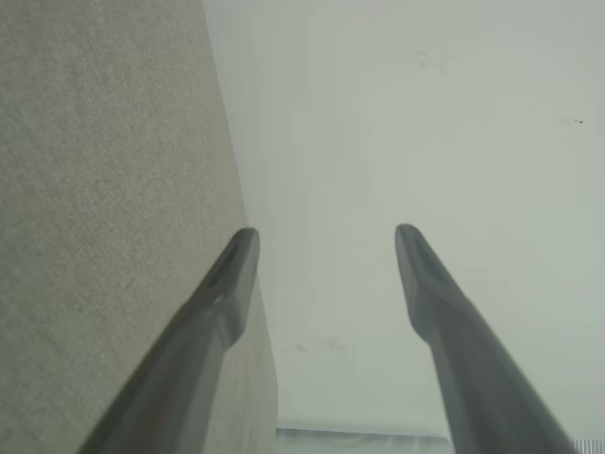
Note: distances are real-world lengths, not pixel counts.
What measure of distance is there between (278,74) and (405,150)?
243 millimetres

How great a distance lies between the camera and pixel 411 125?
55.1 cm

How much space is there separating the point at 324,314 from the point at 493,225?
447 millimetres

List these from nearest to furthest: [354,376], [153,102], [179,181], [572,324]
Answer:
[153,102], [179,181], [572,324], [354,376]

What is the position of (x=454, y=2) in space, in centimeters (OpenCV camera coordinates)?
(20.8, -31.1, 43.9)

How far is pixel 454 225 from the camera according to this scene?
0.66 meters

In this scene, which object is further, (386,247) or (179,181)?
(386,247)

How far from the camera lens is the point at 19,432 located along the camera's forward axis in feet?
0.49

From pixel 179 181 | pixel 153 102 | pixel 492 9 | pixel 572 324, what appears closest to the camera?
pixel 153 102

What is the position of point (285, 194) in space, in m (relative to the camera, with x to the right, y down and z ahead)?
(-0.032, -0.062, 0.665)

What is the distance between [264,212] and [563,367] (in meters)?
0.81

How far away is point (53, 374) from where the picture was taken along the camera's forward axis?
164mm

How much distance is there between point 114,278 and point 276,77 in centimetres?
43.1

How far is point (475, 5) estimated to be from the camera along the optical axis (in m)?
0.44

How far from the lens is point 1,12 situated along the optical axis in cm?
13.2

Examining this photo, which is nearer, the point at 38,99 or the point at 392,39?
the point at 38,99

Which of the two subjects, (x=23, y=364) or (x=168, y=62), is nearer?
(x=23, y=364)

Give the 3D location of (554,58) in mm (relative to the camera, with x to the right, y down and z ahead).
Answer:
(376, -253, 459)

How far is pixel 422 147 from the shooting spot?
0.57 m

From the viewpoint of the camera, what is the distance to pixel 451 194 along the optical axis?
620 mm

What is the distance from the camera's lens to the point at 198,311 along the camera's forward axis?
8.0 centimetres

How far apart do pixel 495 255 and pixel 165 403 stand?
0.76 m

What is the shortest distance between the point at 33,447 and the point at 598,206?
2.683 feet
